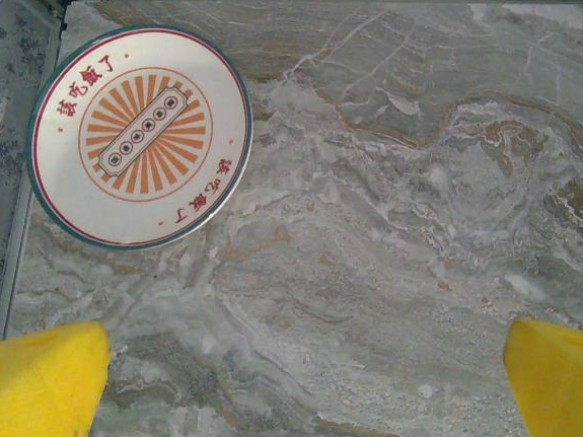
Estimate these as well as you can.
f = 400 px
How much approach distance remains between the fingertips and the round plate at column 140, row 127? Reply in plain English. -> 0.277m in the pointing direction.
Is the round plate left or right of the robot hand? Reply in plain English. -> Easy: left.
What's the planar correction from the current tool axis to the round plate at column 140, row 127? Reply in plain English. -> The gripper should go 0.148m left and 0.028m down.
